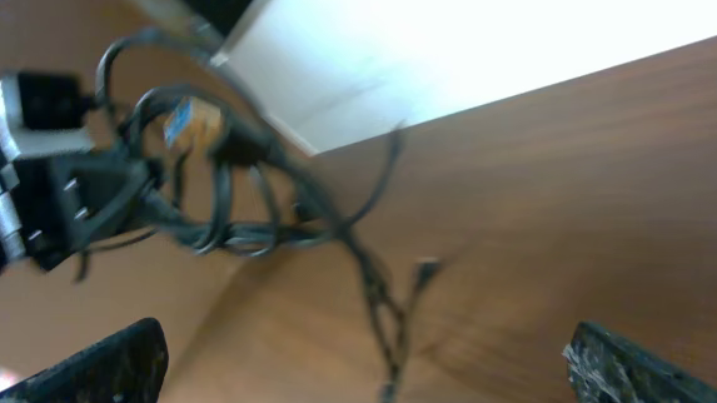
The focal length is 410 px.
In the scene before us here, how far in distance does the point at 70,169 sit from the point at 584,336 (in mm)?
312

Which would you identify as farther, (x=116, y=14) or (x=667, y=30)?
(x=116, y=14)

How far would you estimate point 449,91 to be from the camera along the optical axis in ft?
2.353

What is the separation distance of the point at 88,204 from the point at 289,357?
453 millimetres

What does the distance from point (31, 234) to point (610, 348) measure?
1.112 ft

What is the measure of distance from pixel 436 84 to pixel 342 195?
32.0cm

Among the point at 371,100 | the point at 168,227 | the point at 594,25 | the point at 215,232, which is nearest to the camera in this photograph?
the point at 215,232

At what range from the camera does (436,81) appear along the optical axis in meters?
0.716

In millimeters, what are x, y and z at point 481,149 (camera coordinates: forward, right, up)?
(621, 189, 80)

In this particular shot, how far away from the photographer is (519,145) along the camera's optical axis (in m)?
0.559

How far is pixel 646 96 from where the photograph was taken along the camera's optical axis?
1.469ft

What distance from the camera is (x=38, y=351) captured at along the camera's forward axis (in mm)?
891

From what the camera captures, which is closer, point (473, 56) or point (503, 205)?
point (503, 205)

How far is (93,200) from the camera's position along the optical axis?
28.4 cm

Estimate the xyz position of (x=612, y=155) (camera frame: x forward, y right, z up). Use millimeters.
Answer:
(434, 277, 50)

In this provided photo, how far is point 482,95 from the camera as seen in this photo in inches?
26.92

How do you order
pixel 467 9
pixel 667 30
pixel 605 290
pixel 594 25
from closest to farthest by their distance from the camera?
pixel 605 290, pixel 667 30, pixel 594 25, pixel 467 9

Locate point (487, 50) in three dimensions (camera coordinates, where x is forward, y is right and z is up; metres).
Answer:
(0.603, 0.194, 0.226)

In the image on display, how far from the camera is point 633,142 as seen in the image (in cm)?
42.3

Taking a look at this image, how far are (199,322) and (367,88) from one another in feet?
2.393

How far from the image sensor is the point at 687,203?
344 mm

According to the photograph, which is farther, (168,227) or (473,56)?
(473,56)

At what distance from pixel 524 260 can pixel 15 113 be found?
18.09 inches
